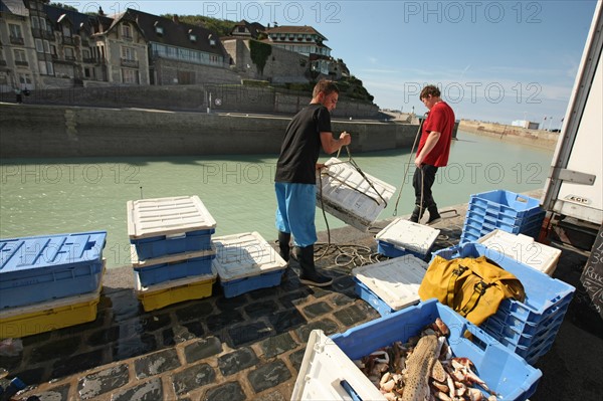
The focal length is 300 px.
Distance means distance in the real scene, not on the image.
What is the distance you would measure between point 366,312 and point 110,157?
64.3ft

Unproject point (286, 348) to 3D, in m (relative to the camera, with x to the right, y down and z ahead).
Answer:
(-0.14, 1.42, 2.92)

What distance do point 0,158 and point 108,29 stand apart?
82.7 feet

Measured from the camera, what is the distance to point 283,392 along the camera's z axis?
2.43 meters

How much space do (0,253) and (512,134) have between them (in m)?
72.8

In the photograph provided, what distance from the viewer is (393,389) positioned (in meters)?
2.09

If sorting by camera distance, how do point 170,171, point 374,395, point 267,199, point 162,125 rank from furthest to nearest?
point 162,125, point 170,171, point 267,199, point 374,395

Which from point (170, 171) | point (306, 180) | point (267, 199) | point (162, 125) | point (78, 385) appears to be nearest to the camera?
point (78, 385)

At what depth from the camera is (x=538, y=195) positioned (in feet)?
30.5

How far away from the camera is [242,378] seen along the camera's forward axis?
2539mm

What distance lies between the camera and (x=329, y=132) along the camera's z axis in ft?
11.6

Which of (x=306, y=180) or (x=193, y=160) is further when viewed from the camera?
(x=193, y=160)

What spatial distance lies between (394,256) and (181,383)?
11.2 ft

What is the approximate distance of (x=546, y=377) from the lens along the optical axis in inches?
110

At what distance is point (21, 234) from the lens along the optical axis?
7781 millimetres

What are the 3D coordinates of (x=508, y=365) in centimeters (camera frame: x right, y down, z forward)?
(148, 118, 219)

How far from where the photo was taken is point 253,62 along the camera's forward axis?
133 ft

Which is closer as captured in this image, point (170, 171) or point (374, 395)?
point (374, 395)

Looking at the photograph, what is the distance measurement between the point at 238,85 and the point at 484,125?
214ft

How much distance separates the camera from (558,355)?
3096 millimetres

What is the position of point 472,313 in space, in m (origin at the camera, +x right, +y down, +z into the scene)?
(1.55, 1.02, 2.76)

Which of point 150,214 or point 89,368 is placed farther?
point 150,214

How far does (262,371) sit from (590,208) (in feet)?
13.4
